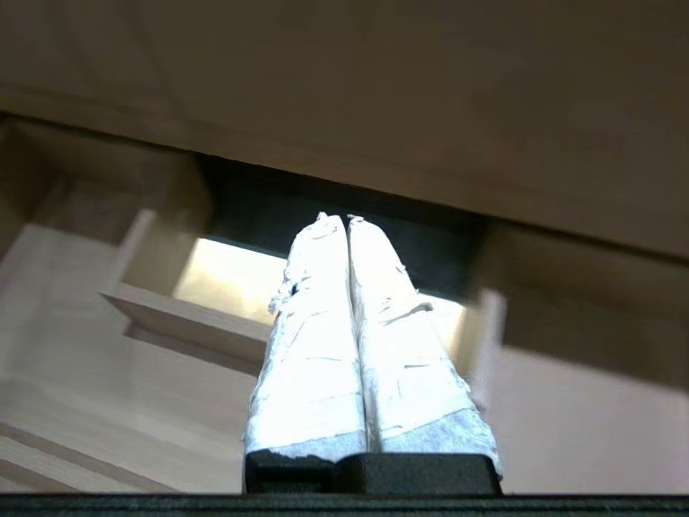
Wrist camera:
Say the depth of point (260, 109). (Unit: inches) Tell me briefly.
Judging by eye, point (260, 109) is 15.4 inches from the camera.

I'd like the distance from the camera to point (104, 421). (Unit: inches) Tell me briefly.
Point (104, 421) has a depth from the camera of 20.0 inches.

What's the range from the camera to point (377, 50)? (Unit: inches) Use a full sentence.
The estimated depth of point (377, 50) from the camera is 12.3 inches.

